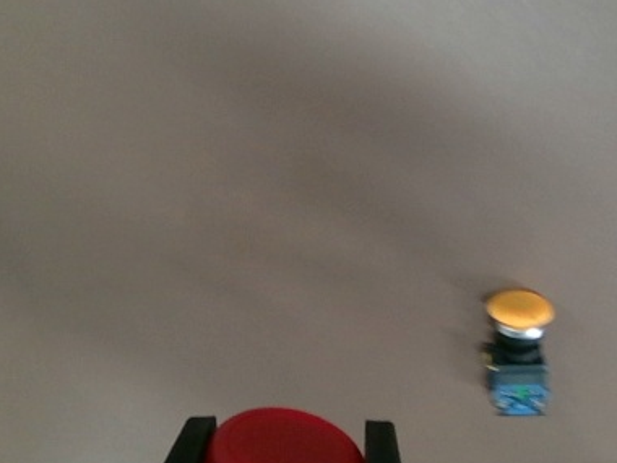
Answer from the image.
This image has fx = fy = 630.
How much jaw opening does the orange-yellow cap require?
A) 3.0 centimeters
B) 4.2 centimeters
B
